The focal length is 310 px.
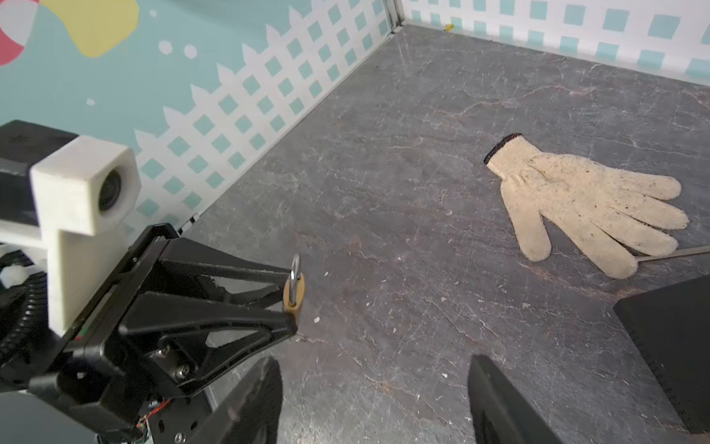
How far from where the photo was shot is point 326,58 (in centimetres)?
71.9

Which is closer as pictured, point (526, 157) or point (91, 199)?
point (91, 199)

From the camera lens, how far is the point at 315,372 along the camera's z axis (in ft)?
1.284

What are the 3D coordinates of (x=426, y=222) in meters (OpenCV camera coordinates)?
(0.101, 0.000, 0.431)

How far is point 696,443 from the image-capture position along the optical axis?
0.800ft

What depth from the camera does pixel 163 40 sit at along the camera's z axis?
0.525 meters

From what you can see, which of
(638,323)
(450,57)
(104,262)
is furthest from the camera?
(450,57)

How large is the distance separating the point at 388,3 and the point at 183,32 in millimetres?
466

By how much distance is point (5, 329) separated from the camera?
182 mm

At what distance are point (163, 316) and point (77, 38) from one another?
52.1cm

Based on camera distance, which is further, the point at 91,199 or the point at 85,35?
the point at 85,35

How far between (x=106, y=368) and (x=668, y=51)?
0.687m

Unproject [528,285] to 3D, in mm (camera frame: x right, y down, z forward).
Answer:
(196, 65, 344)

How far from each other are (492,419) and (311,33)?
2.429ft

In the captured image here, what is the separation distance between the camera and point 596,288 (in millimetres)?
318

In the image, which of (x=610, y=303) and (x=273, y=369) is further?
(x=610, y=303)

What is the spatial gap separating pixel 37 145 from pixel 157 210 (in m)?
0.588

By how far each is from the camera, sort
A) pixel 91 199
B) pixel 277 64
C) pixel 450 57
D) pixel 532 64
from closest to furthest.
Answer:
pixel 91 199
pixel 532 64
pixel 450 57
pixel 277 64

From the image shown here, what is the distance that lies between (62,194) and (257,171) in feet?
1.700

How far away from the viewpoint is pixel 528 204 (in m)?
0.382

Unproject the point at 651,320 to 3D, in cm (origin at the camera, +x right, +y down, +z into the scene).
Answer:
(26.6, 8.2, 26.9)

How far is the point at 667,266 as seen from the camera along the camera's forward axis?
301 mm

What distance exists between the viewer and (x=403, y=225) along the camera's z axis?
444 millimetres
